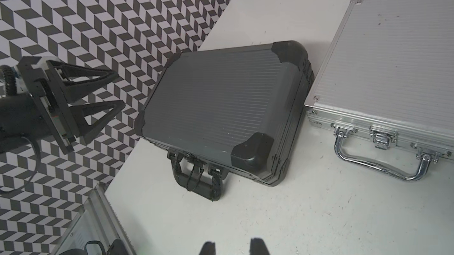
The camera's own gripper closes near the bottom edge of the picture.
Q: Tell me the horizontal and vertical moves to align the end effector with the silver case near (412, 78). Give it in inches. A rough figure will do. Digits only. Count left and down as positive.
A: (-9, -1)
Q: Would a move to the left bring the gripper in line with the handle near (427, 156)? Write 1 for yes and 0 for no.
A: 0
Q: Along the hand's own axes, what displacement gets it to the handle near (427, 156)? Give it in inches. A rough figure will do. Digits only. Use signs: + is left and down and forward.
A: (-10, 2, 6)
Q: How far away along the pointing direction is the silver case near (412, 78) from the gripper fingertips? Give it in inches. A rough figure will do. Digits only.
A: 7
